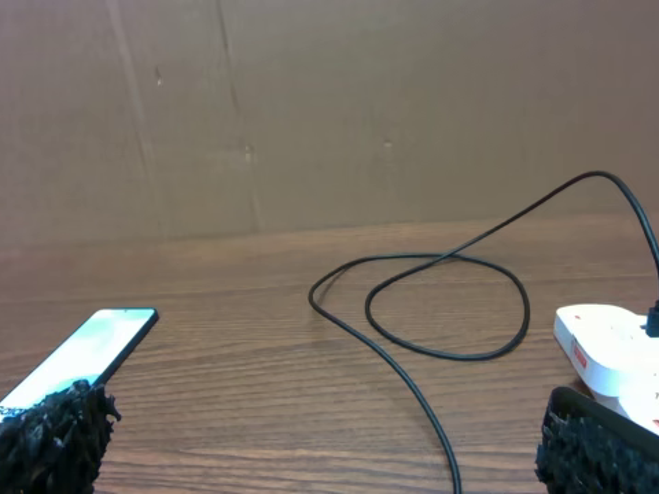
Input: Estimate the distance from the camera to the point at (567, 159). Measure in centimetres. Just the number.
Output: 57.3
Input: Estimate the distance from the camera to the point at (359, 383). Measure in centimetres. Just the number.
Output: 35.3
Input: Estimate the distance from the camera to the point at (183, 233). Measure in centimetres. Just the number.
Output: 66.7
